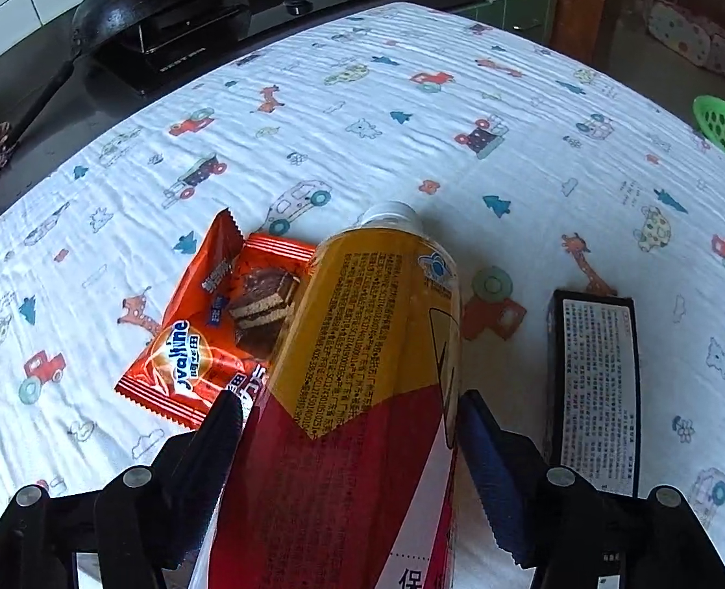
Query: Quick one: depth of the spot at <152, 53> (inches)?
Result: 18.7in
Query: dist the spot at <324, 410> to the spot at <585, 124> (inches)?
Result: 12.6in
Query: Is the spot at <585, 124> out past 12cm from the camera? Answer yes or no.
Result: yes
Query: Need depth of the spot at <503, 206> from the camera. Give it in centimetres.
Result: 22.8cm
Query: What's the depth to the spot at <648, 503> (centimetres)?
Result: 6.0cm
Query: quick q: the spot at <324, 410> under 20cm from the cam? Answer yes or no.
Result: yes
